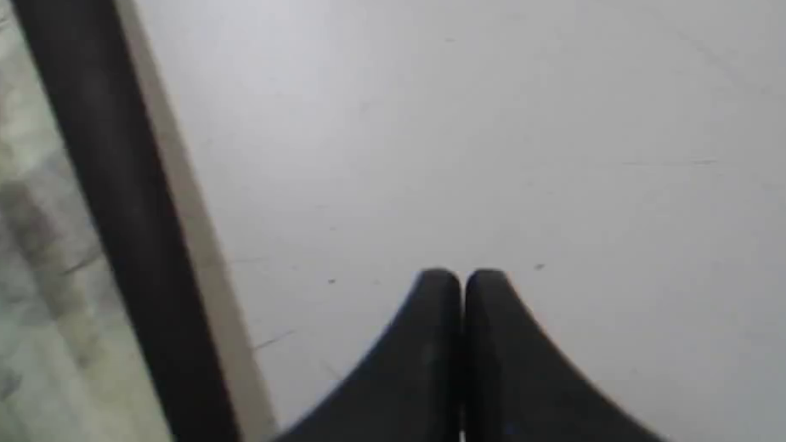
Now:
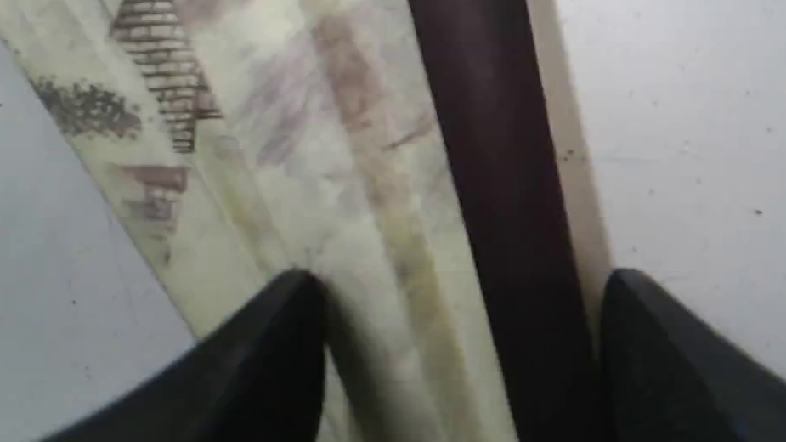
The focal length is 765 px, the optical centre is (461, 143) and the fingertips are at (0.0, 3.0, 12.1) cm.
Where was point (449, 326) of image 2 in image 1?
[123, 398]
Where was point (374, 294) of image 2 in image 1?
[59, 380]
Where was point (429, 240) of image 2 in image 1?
[103, 336]
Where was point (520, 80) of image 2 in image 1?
[162, 215]
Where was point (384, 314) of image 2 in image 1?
[69, 393]
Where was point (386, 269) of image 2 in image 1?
[68, 362]
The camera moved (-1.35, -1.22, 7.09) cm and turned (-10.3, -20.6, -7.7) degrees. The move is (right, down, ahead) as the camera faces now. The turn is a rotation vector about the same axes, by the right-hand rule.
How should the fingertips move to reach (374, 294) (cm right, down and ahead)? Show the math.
In image 1: (59, 380)
Lens distortion: small
With the camera's turn undone = (59, 380) rotated by (10.3, 20.6, 7.7) degrees = (357, 187)
Disparity in y = 187 − 294 = -107 px
Pixels from centre = 187 − 143 = 44 px
Depth = (focal length × move down − pixels from centre × move ahead) / disparity = (765 × (-1.22) − 44 × 7.09) / (-107) = (-933.3 − 311.96) / (-107) = -1245.26 / (-107) = 11.6 cm
Right of the camera = (x − centre x) × depth / focal length = (374 − 461) × 11.6 / 765 = -1.3 cm
Down from the camera = (y − centre y) × depth / focal length = (294 − 143) × 11.6 / 765 = 2.3 cm
Offset = (right, down, depth) − fingertips = (-1.3, 2.3, 11.6) − (0.0, 3.0, 12.1) = (-1.3, -0.7, -0.5) cm
Would the fingertips close on that exact spot? yes
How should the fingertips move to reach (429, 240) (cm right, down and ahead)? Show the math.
In image 1: (103, 336)
Lens distortion: small
With the camera's turn undone = (103, 336) rotated by (10.3, 20.6, 7.7) degrees = (394, 156)
Disparity in y = 156 − 240 = -84 px
Pixels from centre = 156 − 143 = 13 px
Depth = (focal length × move down − pixels from centre × move ahead) / disparity = (765 × (-1.22) − 13 × 7.09) / (-84) = (-933.3 − 92.17) / (-84) = -1025.47 / (-84) = 12.2 cm
Right of the camera = (x − centre x) × depth / focal length = (429 − 461) × 12.2 / 765 = -0.5 cm
Down from the camera = (y − centre y) × depth / focal length = (240 − 143) × 12.2 / 765 = 1.5 cm
Offset = (right, down, depth) − fingertips = (-0.5, 1.5, 12.2) − (0.0, 3.0, 12.1) = (-0.5, -1.5, 0.1) cm
Would the fingertips close on that exact spot? maybe
